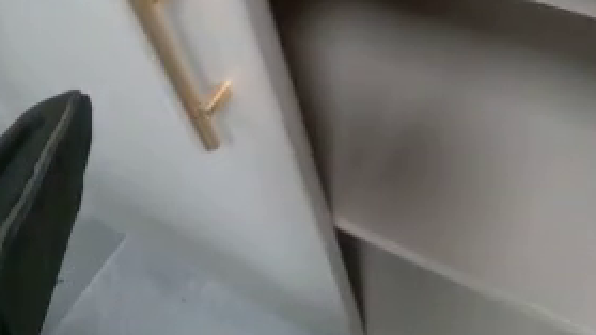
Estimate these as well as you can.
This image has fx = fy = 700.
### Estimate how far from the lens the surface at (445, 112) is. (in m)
I'd estimate 0.572 m.

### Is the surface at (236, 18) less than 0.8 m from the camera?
Yes.

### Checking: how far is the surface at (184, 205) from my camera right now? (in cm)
Close to 69.0 cm.

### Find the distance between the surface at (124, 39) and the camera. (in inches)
17.7 in or so.

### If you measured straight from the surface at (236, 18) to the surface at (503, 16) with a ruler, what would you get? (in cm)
About 33.9 cm apart.

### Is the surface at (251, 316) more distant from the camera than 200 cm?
No.

